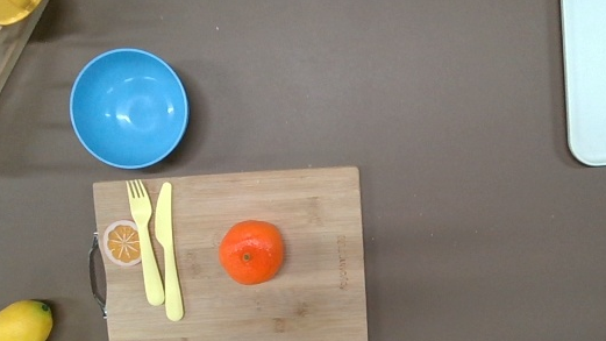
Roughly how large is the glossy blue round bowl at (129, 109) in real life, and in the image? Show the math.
Real size ≈ 13.3 cm
Edges: (86, 66), (171, 151)
Size in the image = sqrt((171 - 86)^2 + (151 - 66)^2) = 120 px
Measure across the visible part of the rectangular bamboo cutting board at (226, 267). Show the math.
Real size ≈ 32.3 cm
Edges: (106, 274), (363, 260)
Size in the image = sqrt((363 - 106)^2 + (274 - 260)^2) = 257 px
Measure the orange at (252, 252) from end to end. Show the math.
Real size ≈ 7.4 cm
Edges: (219, 252), (284, 252)
Size in the image = 284 - 219 = 65 px
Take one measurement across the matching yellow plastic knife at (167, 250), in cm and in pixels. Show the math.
Real size ≈ 16.7 cm
Edges: (161, 188), (174, 320)
Size in the image = sqrt((174 - 161)^2 + (320 - 188)^2) = 133 px
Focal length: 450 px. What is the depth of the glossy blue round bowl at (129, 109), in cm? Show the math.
Distance = focal length * real size / size in the image = 450 * 13.3 / 120 = 49.9 cm
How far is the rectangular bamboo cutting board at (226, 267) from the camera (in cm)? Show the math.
Distance = focal length * real size / size in the image = 450 * 32.3 / 257 = 56.6 cm
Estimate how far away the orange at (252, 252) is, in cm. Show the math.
Distance = focal length * real size / size in the image = 450 * 7.4 / 65 = 51.2 cm
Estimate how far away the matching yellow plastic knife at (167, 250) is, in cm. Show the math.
Distance = focal length * real size / size in the image = 450 * 16.7 / 133 = 56.5 cm
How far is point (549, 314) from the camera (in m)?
0.577
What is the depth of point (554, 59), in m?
0.552
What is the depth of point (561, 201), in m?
0.565
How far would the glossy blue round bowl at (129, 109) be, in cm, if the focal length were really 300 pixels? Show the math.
Distance = focal length * real size / size in the image = 300 * 13.3 / 120 = 33.2 cm
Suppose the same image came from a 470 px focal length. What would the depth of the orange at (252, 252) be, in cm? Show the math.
Distance = focal length * real size / size in the image = 470 * 7.4 / 65 = 53.5 cm
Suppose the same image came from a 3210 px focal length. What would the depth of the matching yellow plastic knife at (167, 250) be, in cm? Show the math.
Distance = focal length * real size / size in the image = 3210 * 16.7 / 133 = 403.1 cm
